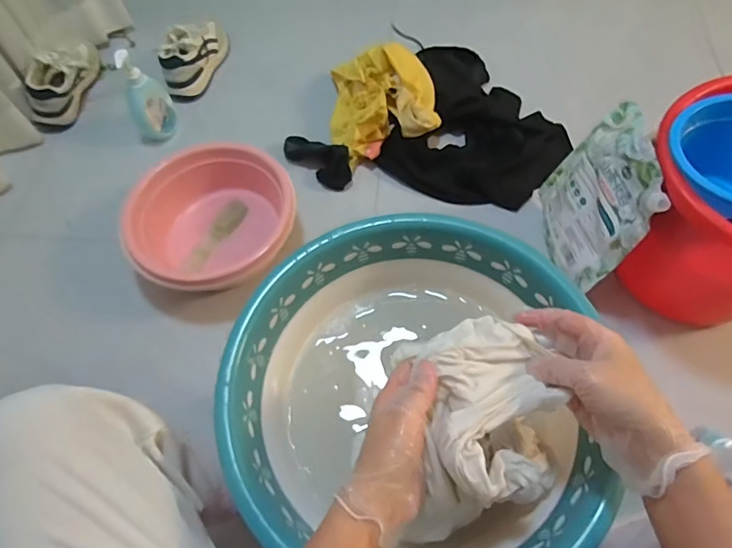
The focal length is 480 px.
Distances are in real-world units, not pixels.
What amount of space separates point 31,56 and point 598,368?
132.8 cm

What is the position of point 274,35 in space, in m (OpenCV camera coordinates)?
(-0.380, -0.995, 1.987)

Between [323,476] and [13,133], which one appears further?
[13,133]

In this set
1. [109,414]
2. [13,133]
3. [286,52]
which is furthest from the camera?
[286,52]

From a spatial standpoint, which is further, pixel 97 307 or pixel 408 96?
pixel 97 307

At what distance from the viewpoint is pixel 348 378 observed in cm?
53.7

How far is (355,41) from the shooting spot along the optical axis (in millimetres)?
2032

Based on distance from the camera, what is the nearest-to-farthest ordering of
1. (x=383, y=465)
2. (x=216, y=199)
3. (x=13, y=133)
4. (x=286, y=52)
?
(x=383, y=465) → (x=216, y=199) → (x=13, y=133) → (x=286, y=52)

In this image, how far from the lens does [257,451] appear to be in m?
0.448

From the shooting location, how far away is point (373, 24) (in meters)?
1.994

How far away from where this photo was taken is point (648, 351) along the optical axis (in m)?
0.813

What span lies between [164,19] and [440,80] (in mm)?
988

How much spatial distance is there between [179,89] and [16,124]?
36.3cm

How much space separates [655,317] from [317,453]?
26.28 inches

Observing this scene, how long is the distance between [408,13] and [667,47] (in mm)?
884

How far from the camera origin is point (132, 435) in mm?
460

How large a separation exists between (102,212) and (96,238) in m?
0.069

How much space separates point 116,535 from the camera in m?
0.362

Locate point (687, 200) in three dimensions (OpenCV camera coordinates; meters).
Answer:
(0.420, -0.096, 0.624)

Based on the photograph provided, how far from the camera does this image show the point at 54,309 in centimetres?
110.2

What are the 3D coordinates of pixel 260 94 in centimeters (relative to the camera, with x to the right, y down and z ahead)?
(-46.1, -78.2, 207.7)

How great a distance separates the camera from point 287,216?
2.883 ft

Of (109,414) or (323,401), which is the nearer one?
(109,414)
